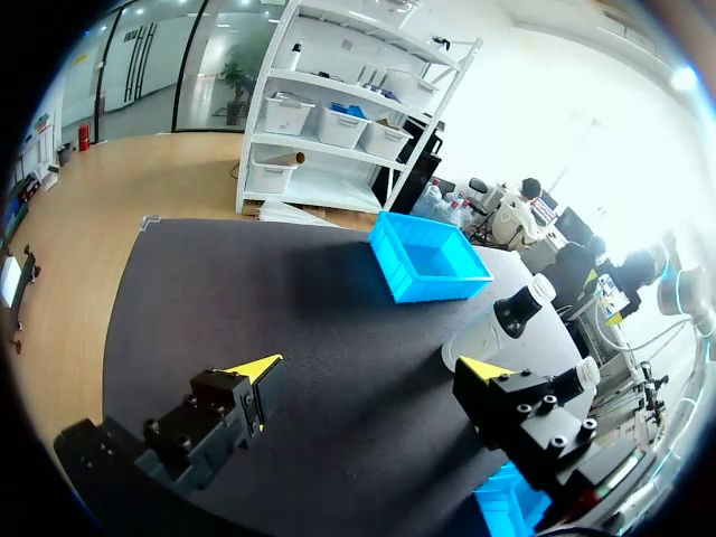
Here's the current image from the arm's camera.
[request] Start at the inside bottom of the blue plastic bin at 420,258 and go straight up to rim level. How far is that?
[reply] 6.6 cm.
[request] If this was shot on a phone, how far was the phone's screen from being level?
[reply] 48 degrees.
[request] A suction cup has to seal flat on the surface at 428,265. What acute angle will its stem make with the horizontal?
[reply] 89 degrees.
